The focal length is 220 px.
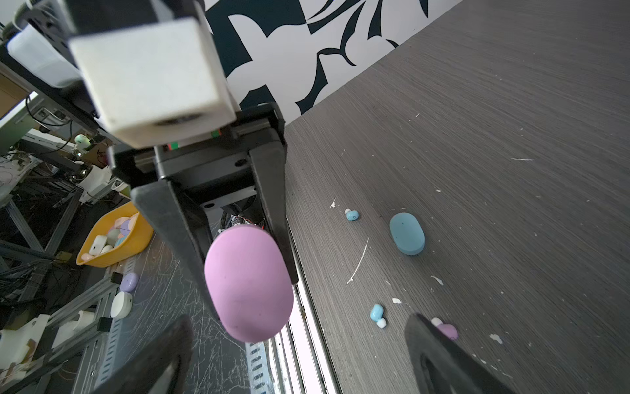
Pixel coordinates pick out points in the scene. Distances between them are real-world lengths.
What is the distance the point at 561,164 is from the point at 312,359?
42.6 cm

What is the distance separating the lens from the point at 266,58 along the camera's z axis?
57.5cm

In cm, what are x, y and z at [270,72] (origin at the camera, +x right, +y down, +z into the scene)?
(-9.0, -32.0, 60.0)

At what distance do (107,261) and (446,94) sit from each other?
96.0cm

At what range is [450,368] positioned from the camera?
6.6 centimetres

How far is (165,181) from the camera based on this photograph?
0.403 feet

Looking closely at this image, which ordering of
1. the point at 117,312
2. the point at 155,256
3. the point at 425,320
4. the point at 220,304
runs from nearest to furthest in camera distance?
the point at 425,320, the point at 220,304, the point at 117,312, the point at 155,256

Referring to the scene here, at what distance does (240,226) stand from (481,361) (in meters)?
0.304

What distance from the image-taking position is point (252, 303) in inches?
4.36

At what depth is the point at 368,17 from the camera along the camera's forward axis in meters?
0.580

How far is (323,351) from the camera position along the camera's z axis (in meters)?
0.316

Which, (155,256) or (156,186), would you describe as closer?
(156,186)

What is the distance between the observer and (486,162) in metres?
0.343

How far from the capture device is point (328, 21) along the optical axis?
21.99 inches

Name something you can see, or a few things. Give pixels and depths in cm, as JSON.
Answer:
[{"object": "pink charging case", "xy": [248, 283], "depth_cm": 11.1}, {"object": "blue case", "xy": [407, 233], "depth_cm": 31.8}]

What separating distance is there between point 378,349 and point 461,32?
2.130ft

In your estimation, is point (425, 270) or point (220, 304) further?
point (425, 270)

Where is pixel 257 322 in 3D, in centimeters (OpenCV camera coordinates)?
(-2.3, 5.9, 11.2)
